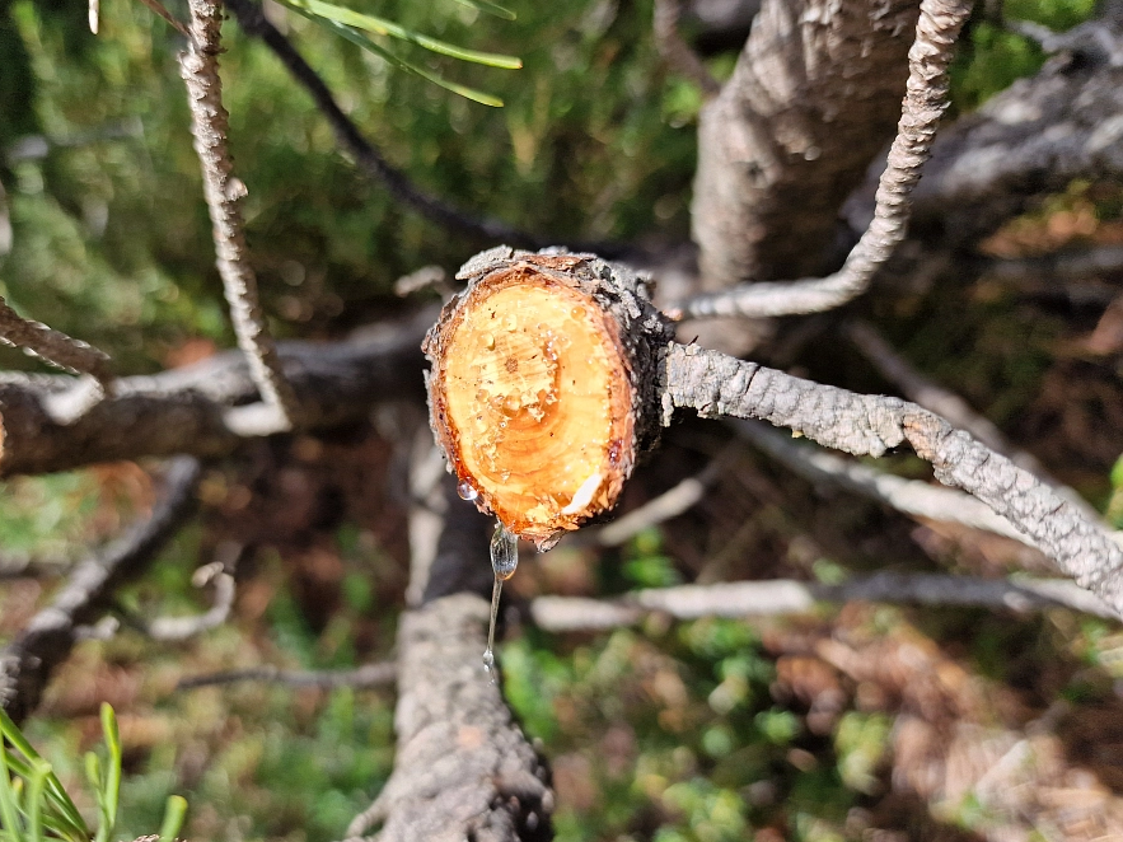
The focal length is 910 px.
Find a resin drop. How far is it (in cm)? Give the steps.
Pixel: (501, 574)
Edge pixels: (492, 679), (505, 528)
Apparent size = √((505 − 492)² + (679 − 528)²) = 152 px
Actual size ≈ 2.4 cm
Depth = focal length × actual size ÷ apparent size = 910 × 2.4 ÷ 152 = 14.4 cm
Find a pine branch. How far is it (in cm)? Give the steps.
Pixel: (810, 598)
Edge pixels: (530, 608), (1110, 608)
Apparent size = 1110 − 530 = 580 px
Actual size ≈ 12.2 cm
Depth = focal length × actual size ÷ apparent size = 910 × 12.2 ÷ 580 = 19.1 cm
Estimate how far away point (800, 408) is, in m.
0.11
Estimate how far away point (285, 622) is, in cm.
26.3
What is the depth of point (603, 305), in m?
0.11
